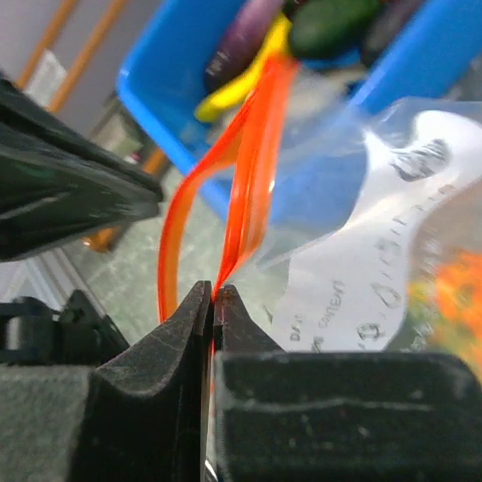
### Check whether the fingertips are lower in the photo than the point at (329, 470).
no

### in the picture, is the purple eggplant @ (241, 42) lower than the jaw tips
no

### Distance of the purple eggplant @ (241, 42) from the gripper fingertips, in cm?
approximately 41.6 cm

